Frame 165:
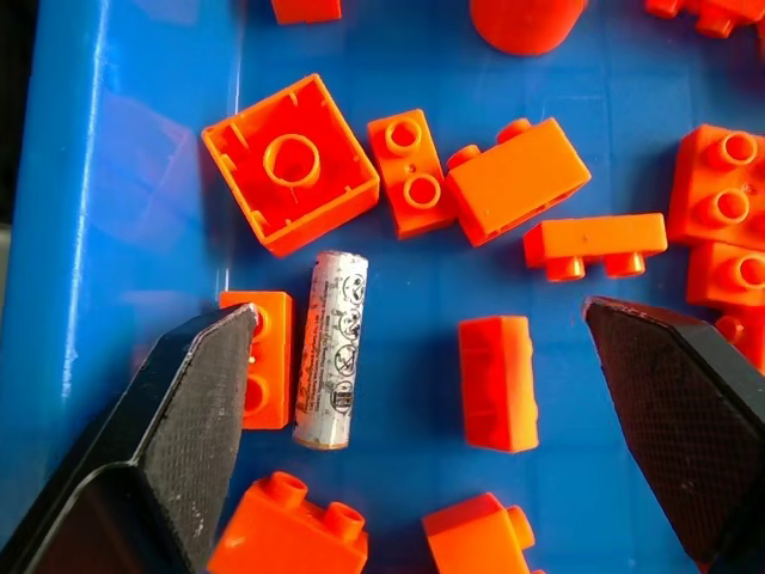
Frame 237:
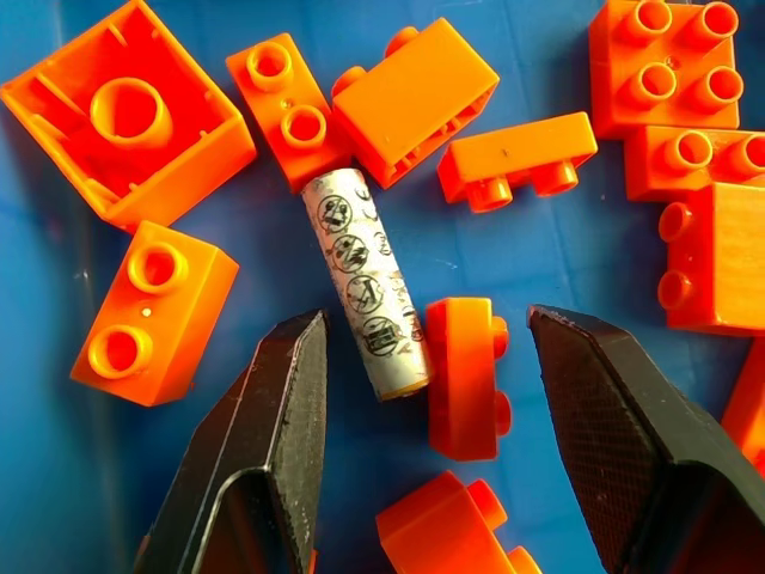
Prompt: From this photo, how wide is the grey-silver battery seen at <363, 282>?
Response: The estimated width of the grey-silver battery seen at <363, 282> is 13 millimeters.

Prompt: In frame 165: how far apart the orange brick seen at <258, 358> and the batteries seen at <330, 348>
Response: The estimated distance from the batteries seen at <330, 348> to the orange brick seen at <258, 358> is 17 millimeters.

